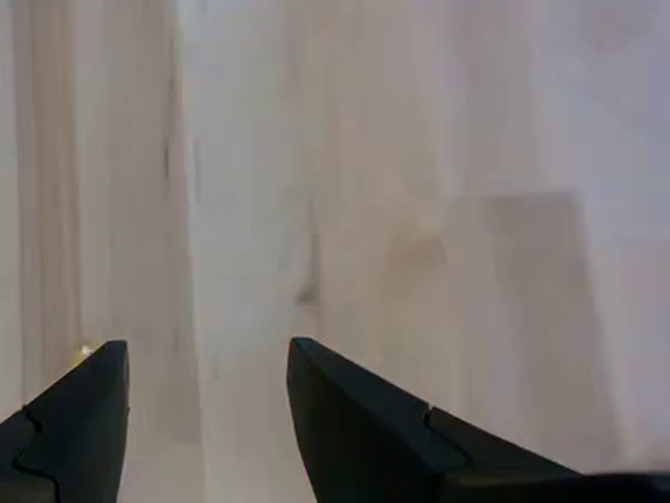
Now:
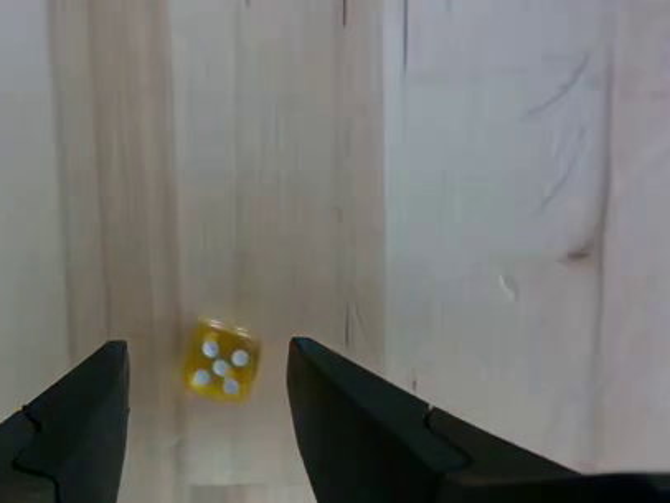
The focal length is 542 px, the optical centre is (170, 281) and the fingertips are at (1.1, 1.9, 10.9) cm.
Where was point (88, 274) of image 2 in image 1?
[32, 323]
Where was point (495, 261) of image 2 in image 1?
[257, 304]
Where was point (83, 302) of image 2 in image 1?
[32, 337]
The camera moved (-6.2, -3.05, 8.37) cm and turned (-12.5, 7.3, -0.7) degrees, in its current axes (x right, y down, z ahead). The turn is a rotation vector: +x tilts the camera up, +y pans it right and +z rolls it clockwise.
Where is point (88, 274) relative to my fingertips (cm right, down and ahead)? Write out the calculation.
In image 1: (32, 323)
Lens distortion: small
Without the rotation = (32, 323) rotated by (12.5, -7.3, 0.7) degrees = (-46, 201)
Parallax in x = -46 - 88 = -134 px
Pixels from centre = -46 - 170 = -216 px
Depth = (focal length * move right - pixels from centre * move ahead) / parallax = (542 * (-6.2) - (-216) * 8.37) / (-134) = (-3360.4 - (-1807.92)) / (-134) = -1552.48 / (-134) = 11.6 cm
Right of the camera = (x - centre x) * depth / focal length = (88 - 170) * 11.6 / 542 = -1.8 cm
Down from the camera = (y - centre y) * depth / focal length = (274 - 281) * 11.6 / 542 = -0.1 cm
From the fingertips = (right, down, depth) - fingertips = (-1.8, -0.1, 11.6) - (1.1, 1.9, 10.9) = (-2.9, -2.0, 0.7) cm
Between the fingers? maybe
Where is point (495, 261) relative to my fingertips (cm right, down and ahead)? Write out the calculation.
In image 1: (257, 304)
Lens distortion: small
Without the rotation = (257, 304) rotated by (12.5, -7.3, 0.7) degrees = (188, 186)
Parallax in x = 188 - 495 = -307 px
Pixels from centre = 188 - 170 = 18 px
Depth = (focal length * move right - pixels from centre * move ahead) / parallax = (542 * (-6.2) - 18 * 8.37) / (-307) = (-3360.4 - 150.66) / (-307) = -3511.06 / (-307) = 11.4 cm
Right of the camera = (x - centre x) * depth / focal length = (495 - 170) * 11.4 / 542 = 6.8 cm
Down from the camera = (y - centre y) * depth / focal length = (261 - 281) * 11.4 / 542 = -0.4 cm
From the fingertips = (right, down, depth) - fingertips = (6.8, -0.4, 11.4) - (1.1, 1.9, 10.9) = (5.7, -2.3, 0.5) cm
Between the fingers? no
